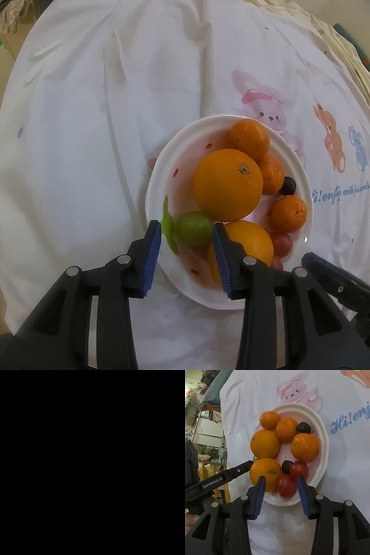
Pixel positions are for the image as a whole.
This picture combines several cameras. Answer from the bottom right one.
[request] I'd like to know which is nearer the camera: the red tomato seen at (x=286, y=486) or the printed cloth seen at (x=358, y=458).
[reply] I'd say the printed cloth.
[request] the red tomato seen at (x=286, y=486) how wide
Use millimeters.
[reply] The red tomato seen at (x=286, y=486): about 31 millimeters.
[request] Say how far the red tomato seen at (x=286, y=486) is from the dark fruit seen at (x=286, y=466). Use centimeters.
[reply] Roughly 3.7 centimeters.
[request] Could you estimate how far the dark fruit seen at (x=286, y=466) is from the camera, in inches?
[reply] 6.8 inches.
